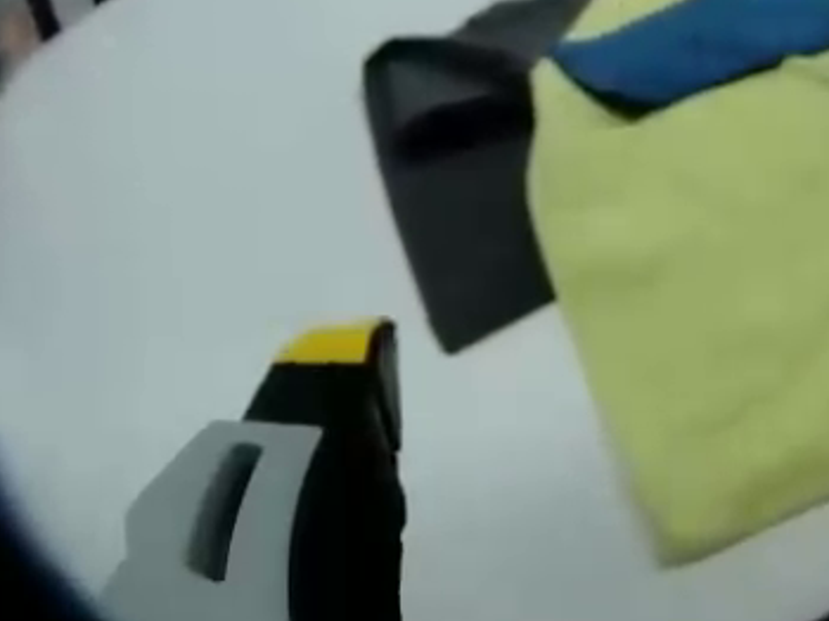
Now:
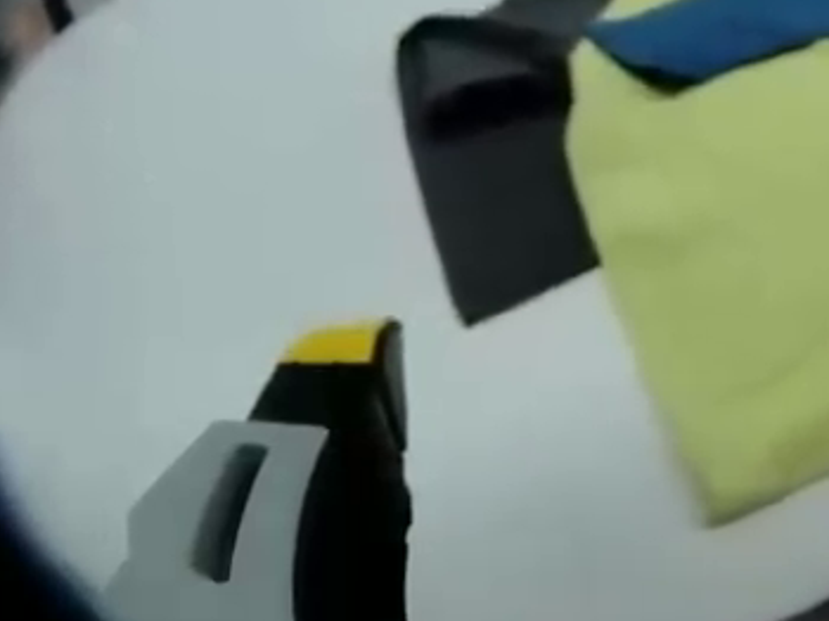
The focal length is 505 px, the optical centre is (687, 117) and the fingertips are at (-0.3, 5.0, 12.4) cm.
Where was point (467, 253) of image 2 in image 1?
[438, 279]
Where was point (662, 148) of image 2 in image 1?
[623, 175]
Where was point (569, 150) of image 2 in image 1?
[530, 178]
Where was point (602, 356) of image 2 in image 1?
[560, 394]
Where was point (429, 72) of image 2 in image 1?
[396, 95]
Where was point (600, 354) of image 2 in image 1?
[558, 392]
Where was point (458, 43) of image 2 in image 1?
[424, 66]
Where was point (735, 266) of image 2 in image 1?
[694, 300]
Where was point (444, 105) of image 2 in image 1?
[411, 129]
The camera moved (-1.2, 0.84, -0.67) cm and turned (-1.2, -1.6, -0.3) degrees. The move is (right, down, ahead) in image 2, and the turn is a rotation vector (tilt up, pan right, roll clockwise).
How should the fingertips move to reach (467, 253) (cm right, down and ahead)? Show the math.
In image 1: (438, 279)
Lens distortion: too large to triangulate
Depth by eye ≈ 21.6 cm
Right of the camera ≈ -10.4 cm
Down from the camera ≈ 6.4 cm
From the fingertips = (right, down, depth) - fingertips = (-10.4, 6.4, 21.6) - (-0.3, 5.0, 12.4) = (-10.1, 1.4, 9.2) cm
Between the fingers? no
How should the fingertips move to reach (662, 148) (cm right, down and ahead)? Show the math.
In image 1: (623, 175)
Lens distortion: small
Without the rotation = (623, 175) rotated by (1.2, 1.6, 0.3) degrees = (637, 164)
Disparity in x = 637 - 662 = -25 px
Pixels from centre = 637 - 687 = -50 px
Depth = (focal length · move right - pixels from centre · move ahead) / disparity = (505 · (-1.2) - (-50) · (-0.67)) / (-25) = (-606 - 33.5) / (-25) = -639.5 / (-25) = 25.6 cm
Right of the camera = (x - centre x) · depth / focal length = (662 - 687) · 25.6 / 505 = -1.3 cm
Down from the camera = (y - centre y) · depth / focal length = (148 - 117) · 25.6 / 505 = 1.6 cm
From the fingertips = (right, down, depth) - fingertips = (-1.3, 1.6, 25.6) - (-0.3, 5.0, 12.4) = (-1.0, -3.4, 13.2) cm
Between the fingers? no
